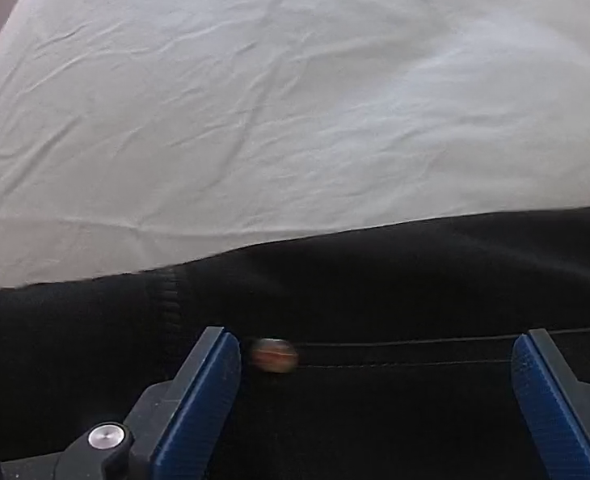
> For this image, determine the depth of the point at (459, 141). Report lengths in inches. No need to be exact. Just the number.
10
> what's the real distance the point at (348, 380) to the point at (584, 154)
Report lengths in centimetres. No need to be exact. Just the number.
21
